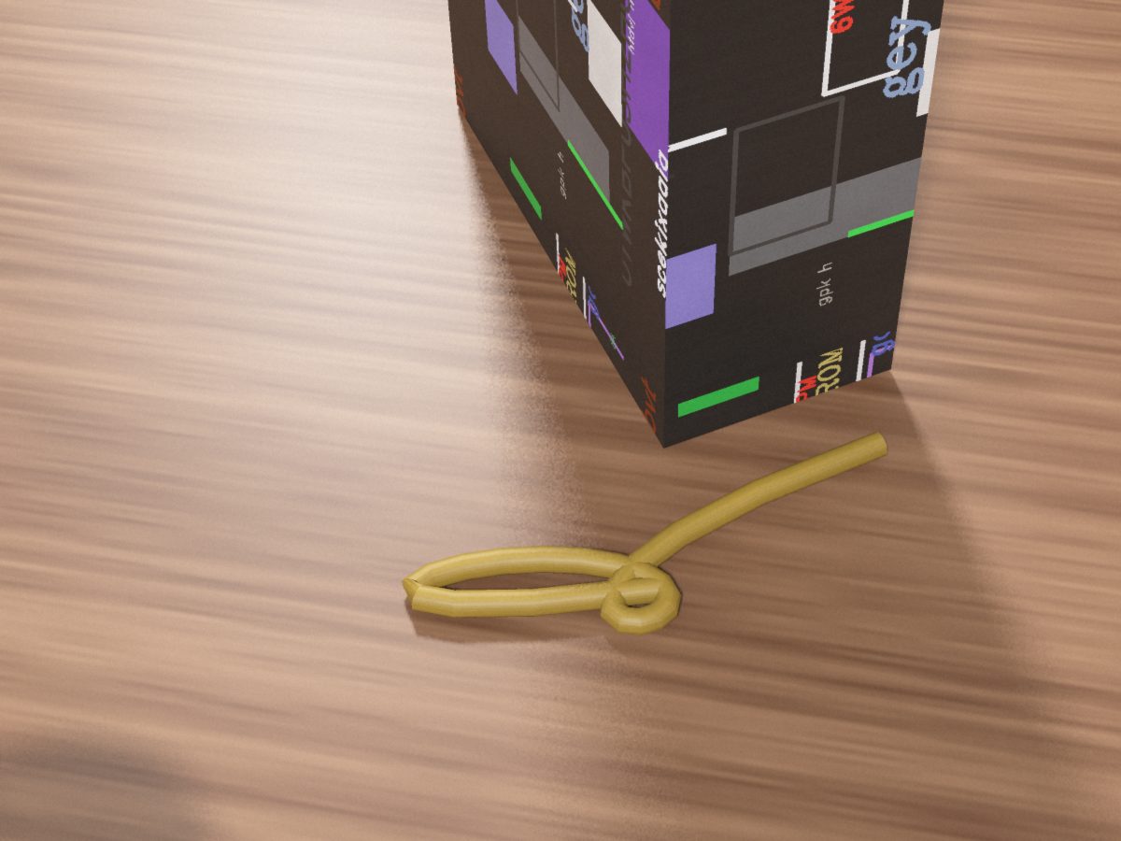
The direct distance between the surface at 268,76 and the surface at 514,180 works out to 3.7 inches.
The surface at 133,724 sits 17.6 inches from the camera.
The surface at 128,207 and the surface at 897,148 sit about 8.8 inches from each other.
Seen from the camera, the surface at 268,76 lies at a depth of 23.3 inches.
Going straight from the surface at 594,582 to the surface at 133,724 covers 4.3 inches.
